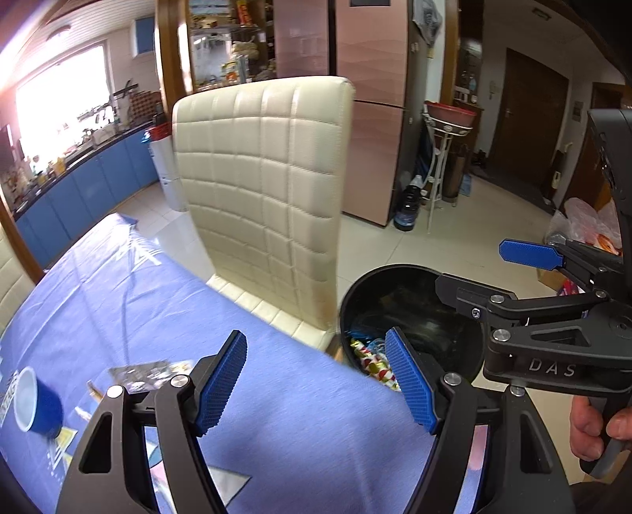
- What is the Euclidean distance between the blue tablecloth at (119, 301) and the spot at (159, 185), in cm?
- Somewhere around 283.1 cm.
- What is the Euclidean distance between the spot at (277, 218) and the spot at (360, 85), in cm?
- Somewhere around 110.3 cm.
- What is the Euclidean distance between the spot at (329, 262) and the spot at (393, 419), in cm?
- Somewhere around 26.6 cm.
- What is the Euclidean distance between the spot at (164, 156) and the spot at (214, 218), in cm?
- Somewhere around 158.7 cm.
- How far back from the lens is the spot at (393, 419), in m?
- Around 0.160 m.
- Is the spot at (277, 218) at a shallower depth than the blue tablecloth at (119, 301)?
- nope
